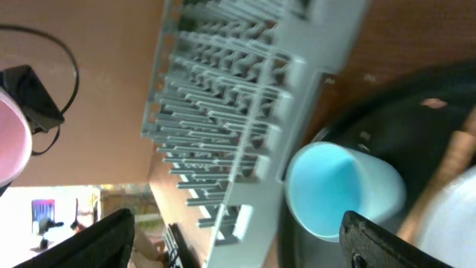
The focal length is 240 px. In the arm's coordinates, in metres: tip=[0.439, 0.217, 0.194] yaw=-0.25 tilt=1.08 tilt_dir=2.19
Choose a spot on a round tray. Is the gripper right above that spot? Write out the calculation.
Round tray: at (397, 129)
Where the gripper would land: (423, 198)
Error right in the picture ≈ -0.014 m
Error up in the picture ≈ 0.063 m
Picture right, in the arm's axes = (cos(yaw), sin(yaw)) = (cos(-0.25), sin(-0.25)) = (0.969, -0.247)
Picture up, in the arm's axes = (-sin(yaw), cos(yaw)) = (0.247, 0.969)
Move = error right × picture right + error up × picture up = -0.014 × (0.969, -0.247) + 0.063 × (0.247, 0.969) = (0.002, 0.065) m
New position = tip + move = (0.439, 0.217) + (0.002, 0.065) = (0.441, 0.282) m
Distance to move = √(0.002² + 0.065²) = 0.065 m
Lined up (within 0.02 m)? 0.065 ≥ 0.02, so no
